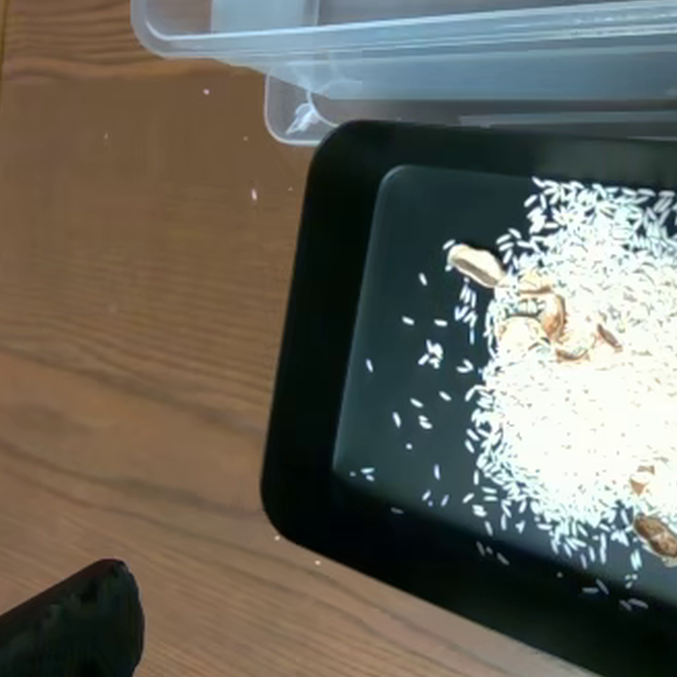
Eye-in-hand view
Input: Would you say the black tray at pixel <336, 396> is left or right of the gripper?
[A] left
[B] right
Output: [A] left
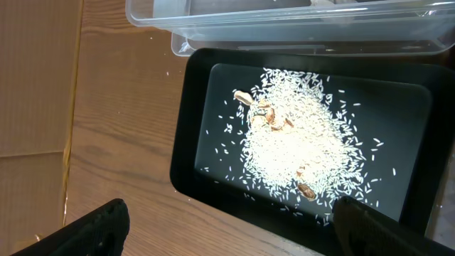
Input: Would you say the black tray at pixel <192, 121> is left or right of the gripper?
[A] right
[B] left
Output: [B] left
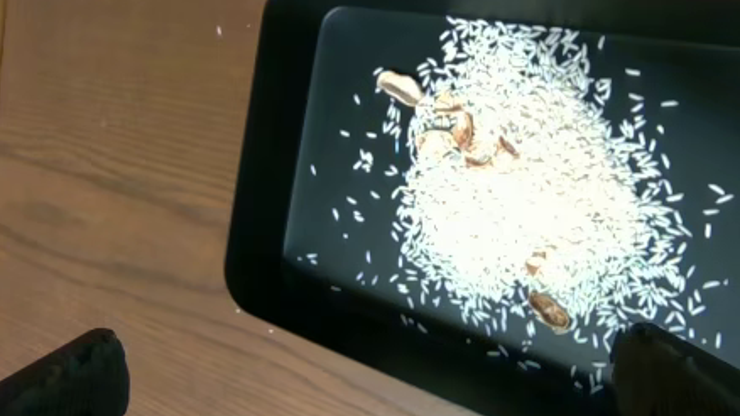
Input: Would you say the rice at pixel <512, 195> is left or right of the gripper?
[A] left
[B] right
Output: [B] right
